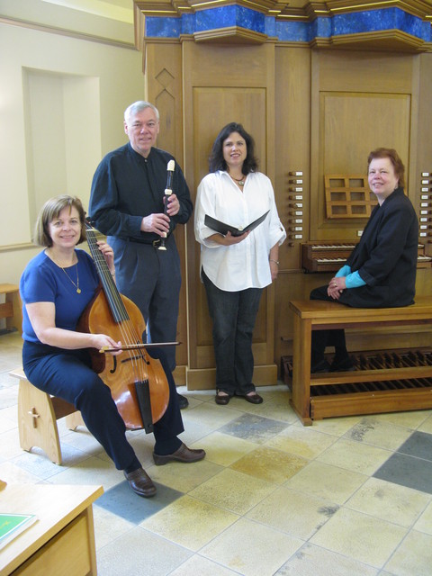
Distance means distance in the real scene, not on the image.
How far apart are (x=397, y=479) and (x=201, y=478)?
863mm

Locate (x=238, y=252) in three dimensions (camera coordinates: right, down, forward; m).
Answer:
(0.13, -0.21, 3.24)

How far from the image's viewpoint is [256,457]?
2.67 m

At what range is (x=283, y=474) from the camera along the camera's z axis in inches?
98.4

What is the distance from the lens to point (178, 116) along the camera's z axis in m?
3.43

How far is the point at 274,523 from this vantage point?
2129 millimetres

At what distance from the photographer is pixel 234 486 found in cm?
241

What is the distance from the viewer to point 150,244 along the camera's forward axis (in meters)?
3.02

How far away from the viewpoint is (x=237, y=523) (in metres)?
2.13

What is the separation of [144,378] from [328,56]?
2.47m

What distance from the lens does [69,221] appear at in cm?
241

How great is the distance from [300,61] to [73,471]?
278cm

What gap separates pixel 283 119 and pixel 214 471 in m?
2.25

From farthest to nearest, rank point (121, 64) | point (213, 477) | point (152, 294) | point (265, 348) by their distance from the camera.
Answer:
point (121, 64) → point (265, 348) → point (152, 294) → point (213, 477)

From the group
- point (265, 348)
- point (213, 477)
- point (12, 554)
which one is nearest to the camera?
point (12, 554)

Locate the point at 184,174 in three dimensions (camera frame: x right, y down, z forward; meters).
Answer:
(-0.20, -0.71, 3.47)

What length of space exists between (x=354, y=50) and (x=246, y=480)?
109 inches

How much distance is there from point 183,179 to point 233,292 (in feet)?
2.35

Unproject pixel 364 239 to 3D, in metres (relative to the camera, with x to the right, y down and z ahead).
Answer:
(0.86, -0.28, 3.21)

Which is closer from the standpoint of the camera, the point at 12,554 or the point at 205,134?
the point at 12,554

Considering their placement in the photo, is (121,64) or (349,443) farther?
(121,64)

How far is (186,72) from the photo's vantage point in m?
3.36
